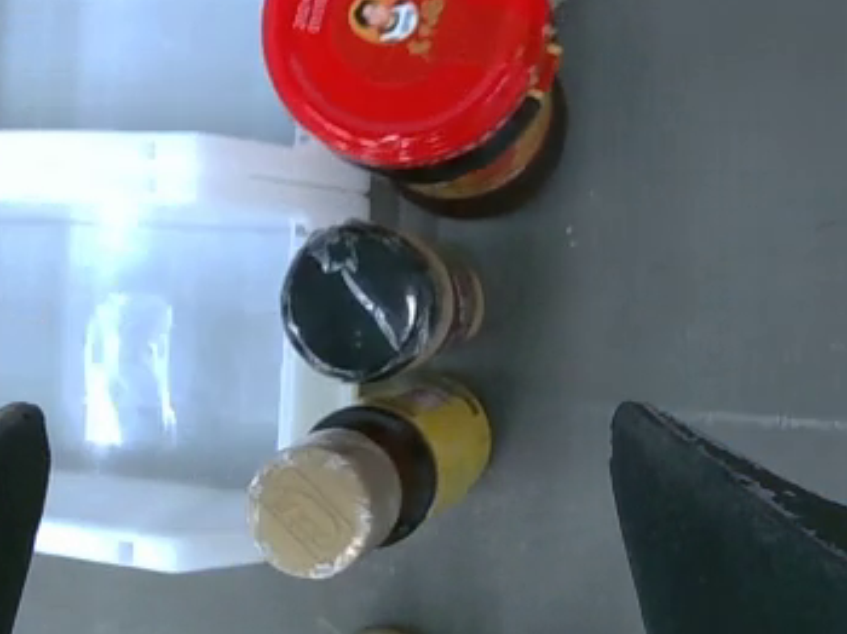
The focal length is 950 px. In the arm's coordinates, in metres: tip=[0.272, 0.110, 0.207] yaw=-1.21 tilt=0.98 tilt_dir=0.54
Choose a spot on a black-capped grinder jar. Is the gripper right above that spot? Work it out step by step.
Black-capped grinder jar: pixel (376, 303)
Spot straight below the gripper: (456, 399)
Offset right in the image ≈ -0.012 m
Offset up in the image ≈ 0.026 m
Image right, in the arm's axes = (cos(yaw), sin(yaw)) = (cos(-1.21), sin(-1.21)) = (0.353, -0.936)
Image up, in the arm's axes = (-sin(yaw), cos(yaw)) = (0.936, 0.353)
Move = offset right × image right + offset up × image up = -0.012 × (0.353, -0.936) + 0.026 × (0.936, 0.353) = (0.020, 0.020) m
New position = tip + move = (0.272, 0.110) + (0.020, 0.020) = (0.292, 0.130) m
Distance to move = √(0.020² + 0.020²) = 0.028 m
Lined up (within 0.02 m)? 0.028 ≥ 0.02, so no
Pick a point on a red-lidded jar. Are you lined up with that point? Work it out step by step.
Red-lidded jar: pixel (412, 54)
Spot straight below the gripper: (456, 399)
Offset right in the image ≈ 0.003 m
Offset up in the image ≈ 0.078 m
Image right, in the arm's axes = (cos(yaw), sin(yaw)) = (cos(-1.21), sin(-1.21)) = (0.353, -0.936)
Image up, in the arm's axes = (-sin(yaw), cos(yaw)) = (0.936, 0.353)
Move = offset right × image right + offset up × image up = 0.003 × (0.353, -0.936) + 0.078 × (0.936, 0.353) = (0.074, 0.025) m
New position = tip + move = (0.272, 0.110) + (0.074, 0.025) = (0.346, 0.135) m
Distance to move = √(0.074² + 0.025²) = 0.078 m
Lined up (within 0.02 m)? 0.078 ≥ 0.02, so no
